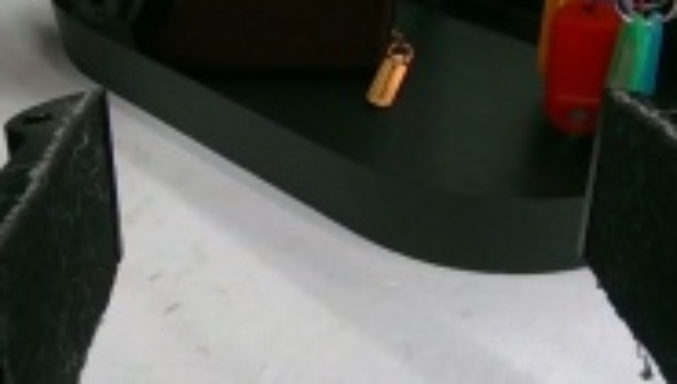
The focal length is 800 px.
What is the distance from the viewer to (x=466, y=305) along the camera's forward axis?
0.232 m

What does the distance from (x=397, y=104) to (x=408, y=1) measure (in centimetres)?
8.3

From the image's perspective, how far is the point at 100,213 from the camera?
109 millimetres

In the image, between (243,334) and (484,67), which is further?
(484,67)

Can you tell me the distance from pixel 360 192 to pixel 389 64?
3.60 inches

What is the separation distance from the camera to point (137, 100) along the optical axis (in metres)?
0.310

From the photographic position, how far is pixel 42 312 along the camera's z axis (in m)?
0.085

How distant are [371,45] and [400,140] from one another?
0.046m

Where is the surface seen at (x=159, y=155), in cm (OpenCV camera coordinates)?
(-6.6, -1.4, 29.0)

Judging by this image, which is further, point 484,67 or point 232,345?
point 484,67

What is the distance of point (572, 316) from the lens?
0.228m

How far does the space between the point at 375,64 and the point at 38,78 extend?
0.143m

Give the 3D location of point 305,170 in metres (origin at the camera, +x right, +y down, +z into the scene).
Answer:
(-0.011, -0.007, 0.254)

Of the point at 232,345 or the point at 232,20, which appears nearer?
the point at 232,345

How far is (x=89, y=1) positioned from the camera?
0.945ft

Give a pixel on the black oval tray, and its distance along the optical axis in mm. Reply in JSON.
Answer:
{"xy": [429, 162], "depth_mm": 279}

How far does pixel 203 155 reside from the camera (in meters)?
0.288

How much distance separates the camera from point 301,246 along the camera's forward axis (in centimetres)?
25.2
